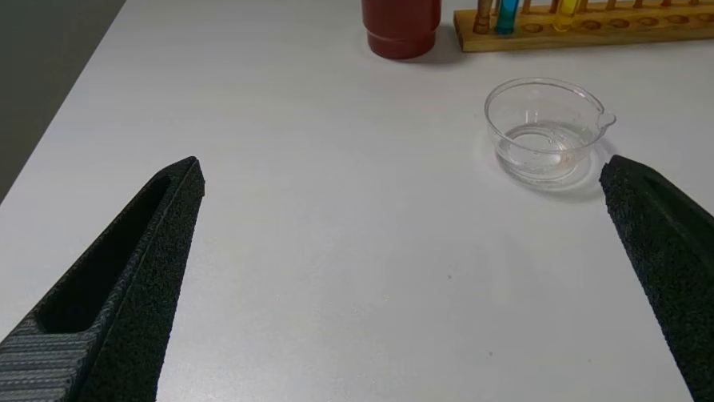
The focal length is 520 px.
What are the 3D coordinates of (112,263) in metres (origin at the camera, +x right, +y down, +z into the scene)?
(-0.041, 0.010, 0.087)

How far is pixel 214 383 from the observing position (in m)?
0.292

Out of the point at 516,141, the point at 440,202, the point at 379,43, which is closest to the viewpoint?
the point at 440,202

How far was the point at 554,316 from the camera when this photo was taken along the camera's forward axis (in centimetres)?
30.5

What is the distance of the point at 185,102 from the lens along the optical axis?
476 mm

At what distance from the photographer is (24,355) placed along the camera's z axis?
72 mm

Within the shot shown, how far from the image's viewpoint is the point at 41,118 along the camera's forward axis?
890mm

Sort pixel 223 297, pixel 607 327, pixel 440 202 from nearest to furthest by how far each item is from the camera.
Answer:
pixel 607 327
pixel 223 297
pixel 440 202

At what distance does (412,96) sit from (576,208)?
174 millimetres

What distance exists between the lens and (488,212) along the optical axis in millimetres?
363

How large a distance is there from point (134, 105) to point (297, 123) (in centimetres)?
16.0

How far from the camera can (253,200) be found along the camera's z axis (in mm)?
388

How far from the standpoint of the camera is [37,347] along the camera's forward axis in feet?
0.238

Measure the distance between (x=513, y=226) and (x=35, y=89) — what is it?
2.701ft

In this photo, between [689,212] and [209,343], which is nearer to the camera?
[689,212]

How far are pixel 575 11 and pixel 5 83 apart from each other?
853mm

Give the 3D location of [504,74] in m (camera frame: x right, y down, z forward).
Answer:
(0.136, -0.116, 0.470)

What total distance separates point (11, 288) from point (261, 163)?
19.1cm

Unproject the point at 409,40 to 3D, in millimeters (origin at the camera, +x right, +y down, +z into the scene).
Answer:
(51, -154, 492)

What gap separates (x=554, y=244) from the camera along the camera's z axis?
341 millimetres

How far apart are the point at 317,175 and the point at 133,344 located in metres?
0.318

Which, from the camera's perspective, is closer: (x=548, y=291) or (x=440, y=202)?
(x=548, y=291)

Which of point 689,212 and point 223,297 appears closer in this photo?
point 689,212
